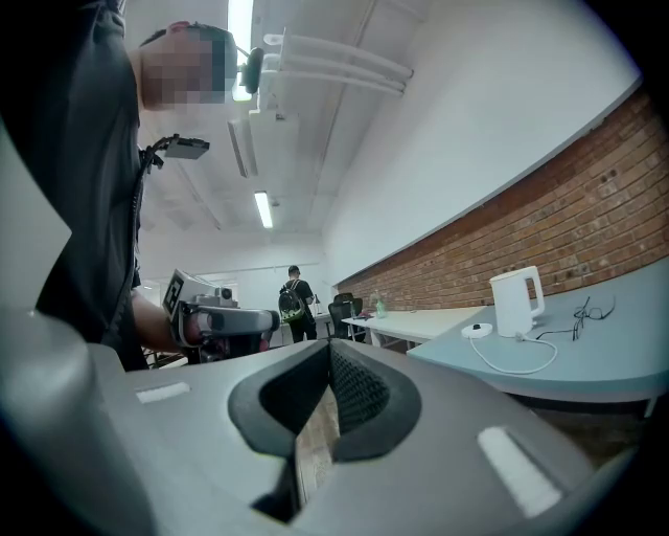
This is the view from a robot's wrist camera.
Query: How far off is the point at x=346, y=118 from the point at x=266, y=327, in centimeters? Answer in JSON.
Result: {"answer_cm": 235.5}
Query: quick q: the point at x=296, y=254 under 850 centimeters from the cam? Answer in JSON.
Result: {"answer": true}
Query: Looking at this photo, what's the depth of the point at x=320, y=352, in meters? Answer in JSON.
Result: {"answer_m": 0.098}
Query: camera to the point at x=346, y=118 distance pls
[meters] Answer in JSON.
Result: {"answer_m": 1.568}
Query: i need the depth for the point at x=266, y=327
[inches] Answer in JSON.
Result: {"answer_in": 7.3}
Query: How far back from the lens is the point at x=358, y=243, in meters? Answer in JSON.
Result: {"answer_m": 2.415}
